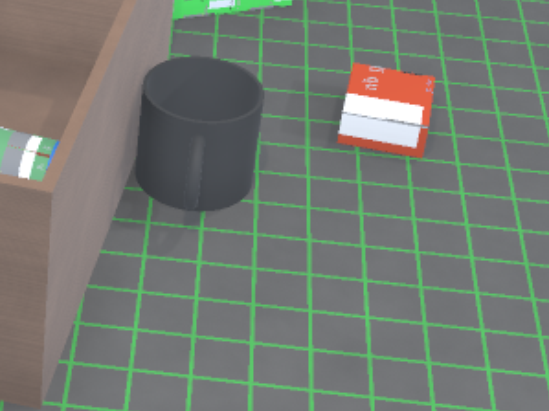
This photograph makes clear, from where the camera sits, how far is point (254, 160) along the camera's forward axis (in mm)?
1201

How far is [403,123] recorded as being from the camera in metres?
1.260

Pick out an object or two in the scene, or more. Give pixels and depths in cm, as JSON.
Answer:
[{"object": "mug", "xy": [195, 149], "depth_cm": 113.0}]

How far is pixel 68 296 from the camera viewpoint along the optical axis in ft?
3.393

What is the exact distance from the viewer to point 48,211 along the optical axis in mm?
913

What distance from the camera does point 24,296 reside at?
3.129ft
